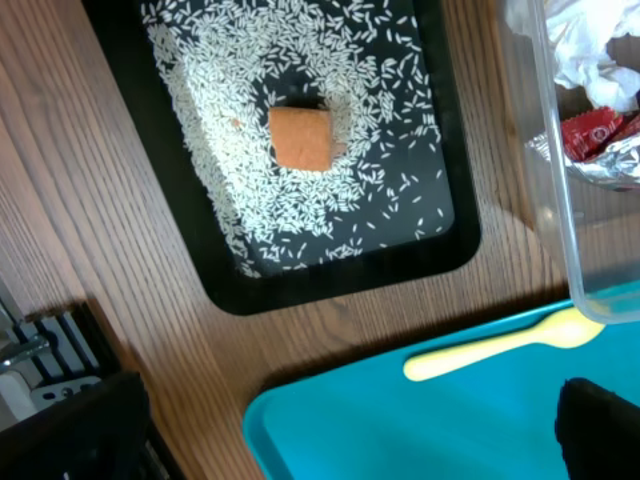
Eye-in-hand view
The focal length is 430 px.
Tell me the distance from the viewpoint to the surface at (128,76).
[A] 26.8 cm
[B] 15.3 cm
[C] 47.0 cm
[A]
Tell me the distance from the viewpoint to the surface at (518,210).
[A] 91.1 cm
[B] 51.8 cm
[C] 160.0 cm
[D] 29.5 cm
[D]
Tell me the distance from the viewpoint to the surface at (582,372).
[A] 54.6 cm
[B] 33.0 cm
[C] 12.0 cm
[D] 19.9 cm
[B]
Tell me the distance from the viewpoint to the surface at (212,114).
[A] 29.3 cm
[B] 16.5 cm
[A]
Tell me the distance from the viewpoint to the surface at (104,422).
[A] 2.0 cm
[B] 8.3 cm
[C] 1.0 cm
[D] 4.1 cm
[B]
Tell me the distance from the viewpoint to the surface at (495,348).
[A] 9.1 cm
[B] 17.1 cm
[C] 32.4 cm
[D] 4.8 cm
[C]
